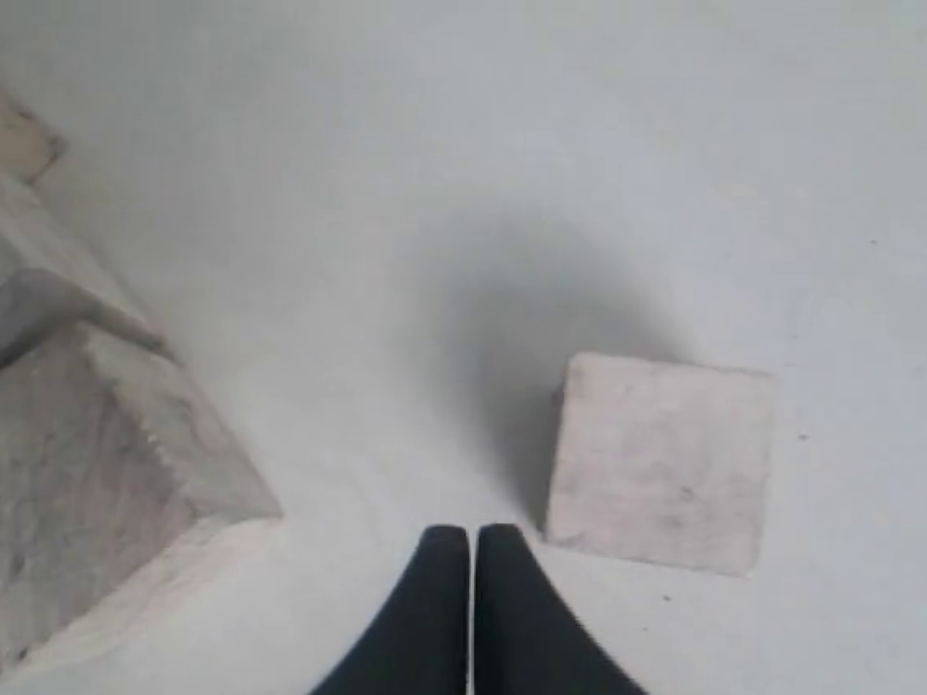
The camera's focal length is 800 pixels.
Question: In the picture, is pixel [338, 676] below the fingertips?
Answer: yes

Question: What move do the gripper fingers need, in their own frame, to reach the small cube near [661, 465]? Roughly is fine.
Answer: 4 centimeters to the right, then 0 centimeters up, then 3 centimeters forward

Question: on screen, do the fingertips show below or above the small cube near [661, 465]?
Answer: below

